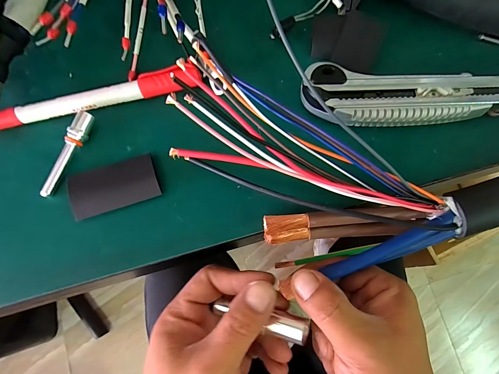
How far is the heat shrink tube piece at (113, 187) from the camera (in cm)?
17.9
